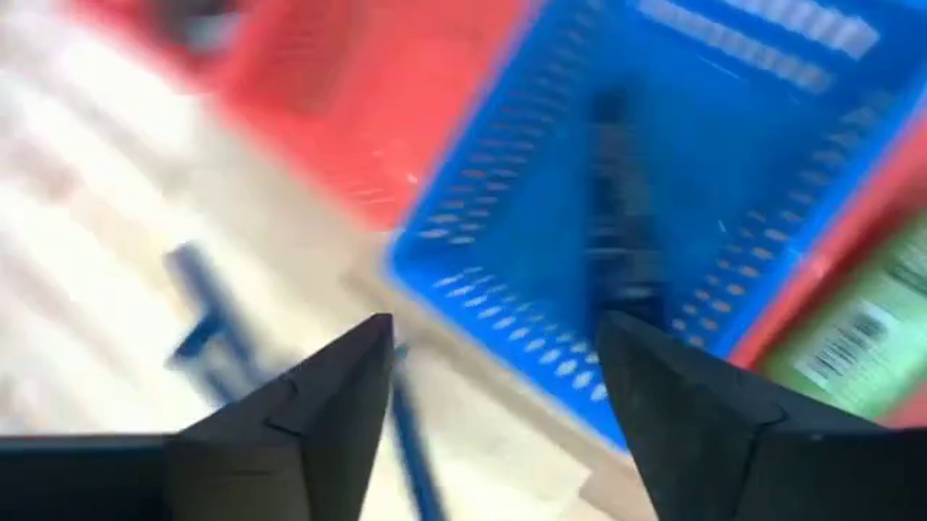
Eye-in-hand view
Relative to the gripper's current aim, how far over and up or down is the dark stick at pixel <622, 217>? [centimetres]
5.4 cm right, 0.4 cm up
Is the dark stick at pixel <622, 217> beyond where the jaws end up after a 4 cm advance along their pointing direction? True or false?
true
